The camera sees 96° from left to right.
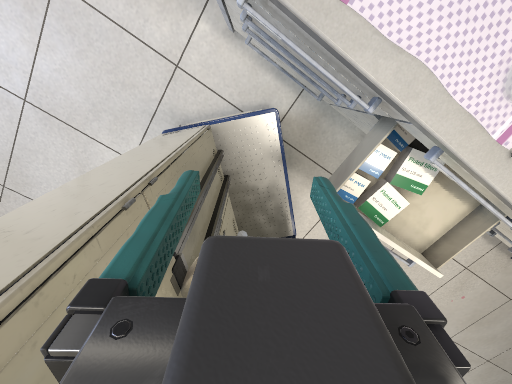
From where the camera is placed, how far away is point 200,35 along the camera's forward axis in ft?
3.67

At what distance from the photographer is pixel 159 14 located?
108.2 cm

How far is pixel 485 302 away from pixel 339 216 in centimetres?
271.6

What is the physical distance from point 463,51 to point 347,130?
0.96m

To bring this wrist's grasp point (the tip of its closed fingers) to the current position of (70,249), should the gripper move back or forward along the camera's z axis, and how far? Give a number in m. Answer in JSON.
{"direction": "forward", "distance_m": 0.098}

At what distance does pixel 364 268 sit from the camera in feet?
0.30

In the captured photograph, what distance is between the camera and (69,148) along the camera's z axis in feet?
4.40

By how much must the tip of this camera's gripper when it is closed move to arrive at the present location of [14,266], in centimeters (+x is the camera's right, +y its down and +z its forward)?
(-25.2, 8.4, 7.2)

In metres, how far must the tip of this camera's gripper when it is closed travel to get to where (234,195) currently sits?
1.14

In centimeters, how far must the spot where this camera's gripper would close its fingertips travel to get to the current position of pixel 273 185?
111.1

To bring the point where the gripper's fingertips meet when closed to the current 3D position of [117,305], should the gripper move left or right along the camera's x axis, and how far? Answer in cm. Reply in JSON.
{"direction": "left", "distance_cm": 3.5}

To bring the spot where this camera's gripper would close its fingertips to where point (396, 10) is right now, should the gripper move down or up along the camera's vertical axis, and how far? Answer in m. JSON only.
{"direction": "up", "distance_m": 0.271}

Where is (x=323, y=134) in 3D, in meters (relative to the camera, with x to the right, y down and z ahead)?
(0.386, -0.329, 1.320)

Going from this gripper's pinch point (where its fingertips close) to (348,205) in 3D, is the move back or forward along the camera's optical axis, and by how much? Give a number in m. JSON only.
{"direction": "back", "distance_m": 0.039}

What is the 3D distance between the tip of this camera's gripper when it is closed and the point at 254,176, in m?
1.09

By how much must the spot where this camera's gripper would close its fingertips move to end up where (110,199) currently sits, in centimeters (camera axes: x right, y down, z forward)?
(-23.7, 1.8, 20.8)

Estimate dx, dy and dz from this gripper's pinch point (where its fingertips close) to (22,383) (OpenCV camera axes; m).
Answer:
(-0.197, 0.167, 0.026)

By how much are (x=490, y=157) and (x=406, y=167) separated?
30.9 cm

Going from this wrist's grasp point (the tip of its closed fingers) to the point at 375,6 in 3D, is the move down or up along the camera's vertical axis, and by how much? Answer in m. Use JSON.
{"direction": "up", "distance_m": 0.275}

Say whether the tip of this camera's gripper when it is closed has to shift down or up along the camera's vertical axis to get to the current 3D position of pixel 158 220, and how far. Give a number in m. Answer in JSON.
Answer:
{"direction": "down", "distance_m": 0.019}
